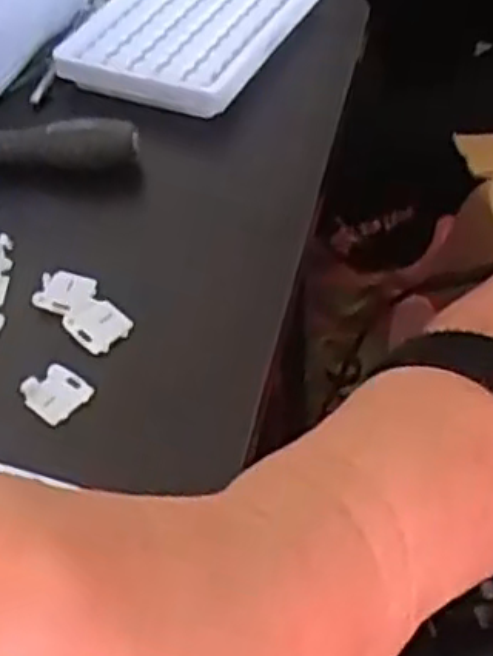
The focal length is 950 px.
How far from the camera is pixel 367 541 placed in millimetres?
211

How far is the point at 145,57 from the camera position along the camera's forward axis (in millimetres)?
474

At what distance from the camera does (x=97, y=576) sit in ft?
0.549

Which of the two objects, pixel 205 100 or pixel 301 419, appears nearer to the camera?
pixel 205 100

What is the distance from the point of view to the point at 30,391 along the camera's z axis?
34.3cm

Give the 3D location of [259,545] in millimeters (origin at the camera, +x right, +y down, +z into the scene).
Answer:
(2, 44, 197)

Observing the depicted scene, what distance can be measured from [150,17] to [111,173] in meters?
0.117

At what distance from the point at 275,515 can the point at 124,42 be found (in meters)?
0.336

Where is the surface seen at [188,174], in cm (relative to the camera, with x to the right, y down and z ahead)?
(-2.9, -7.6, 46.1)

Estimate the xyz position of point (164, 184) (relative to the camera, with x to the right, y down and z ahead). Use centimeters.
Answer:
(-4.0, -7.0, 45.4)

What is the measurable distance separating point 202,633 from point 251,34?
1.212ft

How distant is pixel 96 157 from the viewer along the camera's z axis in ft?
1.411

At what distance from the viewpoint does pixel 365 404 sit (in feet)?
0.859

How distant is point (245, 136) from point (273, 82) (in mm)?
40

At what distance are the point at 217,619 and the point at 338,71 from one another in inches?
15.47

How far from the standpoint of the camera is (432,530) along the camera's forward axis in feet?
0.723

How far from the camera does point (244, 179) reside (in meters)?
0.462

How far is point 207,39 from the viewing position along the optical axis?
0.480 meters

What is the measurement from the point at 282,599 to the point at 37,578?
5.0 centimetres
